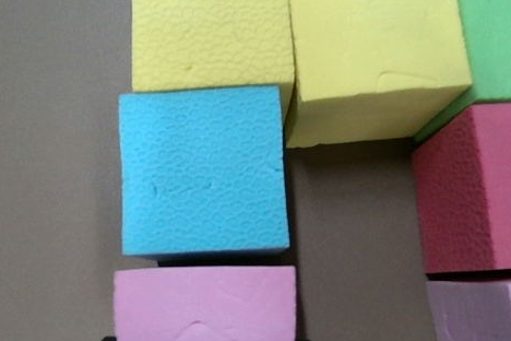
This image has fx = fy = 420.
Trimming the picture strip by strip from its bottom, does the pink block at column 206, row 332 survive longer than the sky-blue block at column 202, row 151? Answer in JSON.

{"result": "no"}

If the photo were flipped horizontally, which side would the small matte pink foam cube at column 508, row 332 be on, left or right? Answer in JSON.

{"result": "left"}

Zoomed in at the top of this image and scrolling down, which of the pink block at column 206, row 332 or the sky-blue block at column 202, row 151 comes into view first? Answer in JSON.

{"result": "the sky-blue block"}

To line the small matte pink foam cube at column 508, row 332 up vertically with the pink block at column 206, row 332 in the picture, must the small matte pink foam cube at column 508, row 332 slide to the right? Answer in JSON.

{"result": "no"}

